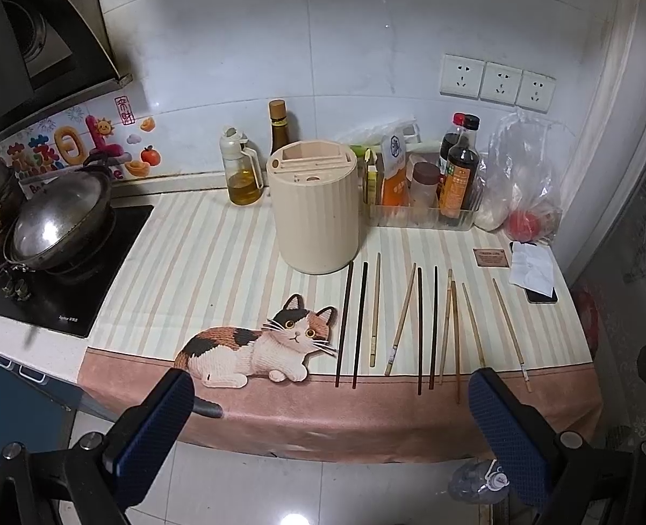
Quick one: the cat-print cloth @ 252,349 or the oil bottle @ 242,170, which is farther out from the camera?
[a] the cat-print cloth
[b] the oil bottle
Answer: b
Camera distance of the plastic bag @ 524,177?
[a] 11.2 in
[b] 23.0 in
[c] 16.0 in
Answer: b
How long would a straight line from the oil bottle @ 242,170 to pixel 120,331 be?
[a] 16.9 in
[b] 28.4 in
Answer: a
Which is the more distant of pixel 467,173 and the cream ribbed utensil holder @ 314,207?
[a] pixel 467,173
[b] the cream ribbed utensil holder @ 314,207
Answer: a
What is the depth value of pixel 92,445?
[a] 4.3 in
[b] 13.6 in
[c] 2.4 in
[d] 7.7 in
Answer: c
